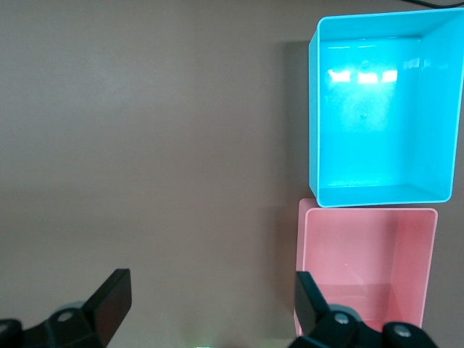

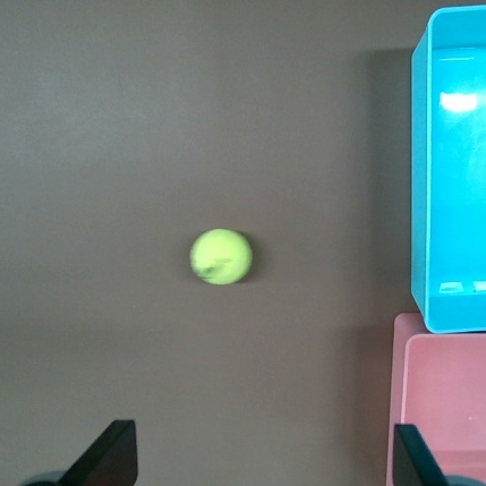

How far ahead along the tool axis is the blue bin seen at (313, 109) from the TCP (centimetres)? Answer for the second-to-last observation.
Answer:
37.8 centimeters.
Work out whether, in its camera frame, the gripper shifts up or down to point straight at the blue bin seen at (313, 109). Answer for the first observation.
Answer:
Up.
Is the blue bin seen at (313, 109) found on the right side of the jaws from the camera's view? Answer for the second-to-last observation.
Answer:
Yes.
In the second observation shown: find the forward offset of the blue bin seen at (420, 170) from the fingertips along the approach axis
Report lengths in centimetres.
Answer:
32.1 centimeters.
